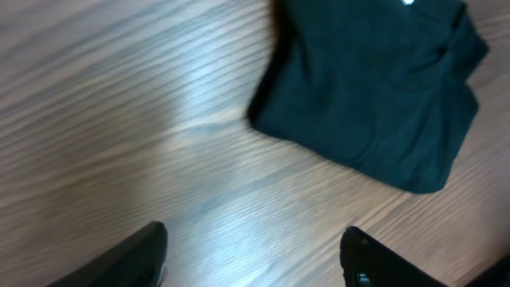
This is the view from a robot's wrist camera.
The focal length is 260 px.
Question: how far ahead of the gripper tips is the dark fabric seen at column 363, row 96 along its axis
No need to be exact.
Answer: 189 millimetres.

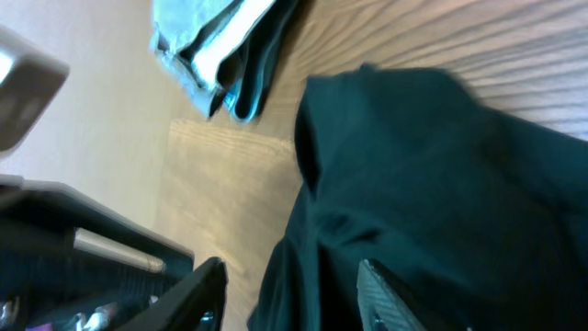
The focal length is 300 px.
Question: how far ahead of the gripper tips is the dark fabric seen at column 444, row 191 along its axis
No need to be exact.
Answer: 43 millimetres.

